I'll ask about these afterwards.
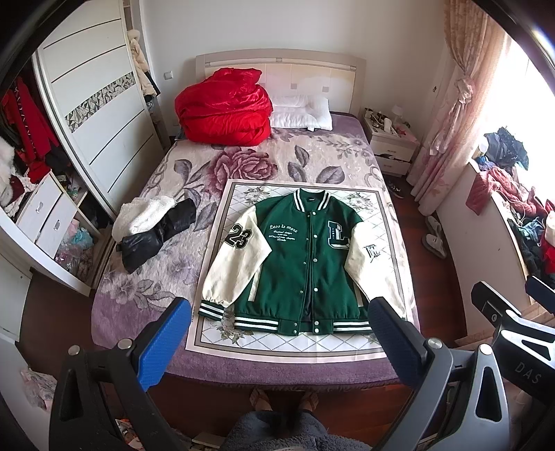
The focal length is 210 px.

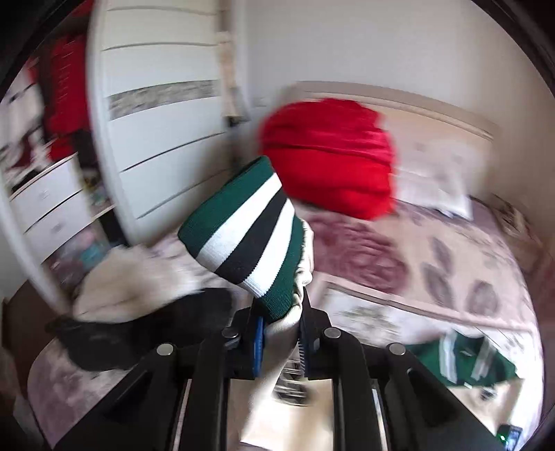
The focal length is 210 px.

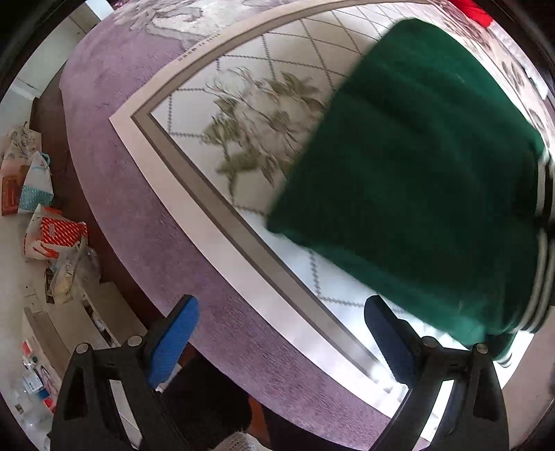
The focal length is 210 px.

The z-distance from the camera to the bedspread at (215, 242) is 14.7 cm.
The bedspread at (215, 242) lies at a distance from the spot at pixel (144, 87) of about 18.8 cm.
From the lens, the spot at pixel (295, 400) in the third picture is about 14.6 cm away.
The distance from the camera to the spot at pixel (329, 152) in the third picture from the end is 123.7 cm.
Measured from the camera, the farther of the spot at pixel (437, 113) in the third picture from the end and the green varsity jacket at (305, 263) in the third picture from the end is the spot at pixel (437, 113) in the third picture from the end.
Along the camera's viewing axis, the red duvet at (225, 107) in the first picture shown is 107.4 cm out.
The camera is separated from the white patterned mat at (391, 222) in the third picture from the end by 94.6 cm.
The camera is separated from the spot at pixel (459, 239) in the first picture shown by 117.6 cm.
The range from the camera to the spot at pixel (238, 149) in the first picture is 124.2 cm.
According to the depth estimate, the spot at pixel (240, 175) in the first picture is 111.5 cm from the camera.
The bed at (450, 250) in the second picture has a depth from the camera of 58.9 cm.
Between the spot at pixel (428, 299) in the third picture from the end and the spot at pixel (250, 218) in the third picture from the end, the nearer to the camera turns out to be the spot at pixel (250, 218) in the third picture from the end.
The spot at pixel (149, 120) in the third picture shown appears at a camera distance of 14.7 cm.
